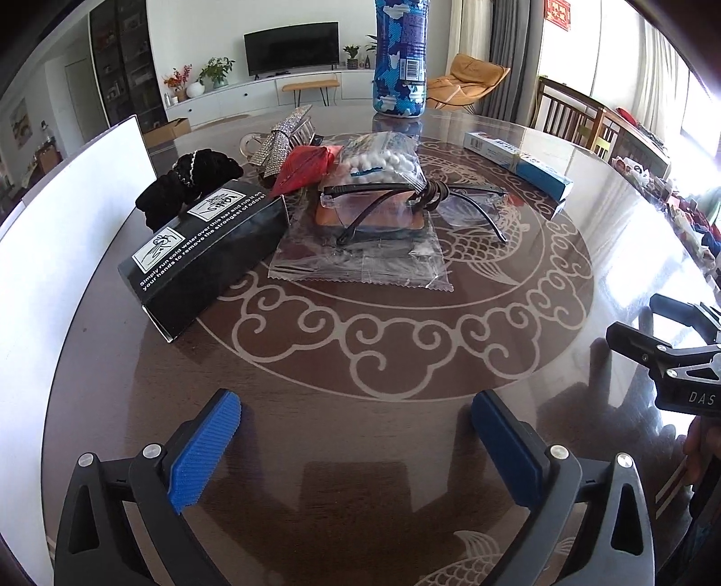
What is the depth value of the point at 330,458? 10.1 cm
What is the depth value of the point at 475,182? 23.0 cm
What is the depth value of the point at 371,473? 9.8 cm
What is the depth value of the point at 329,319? 14.0 cm
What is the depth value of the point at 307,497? 9.2 cm
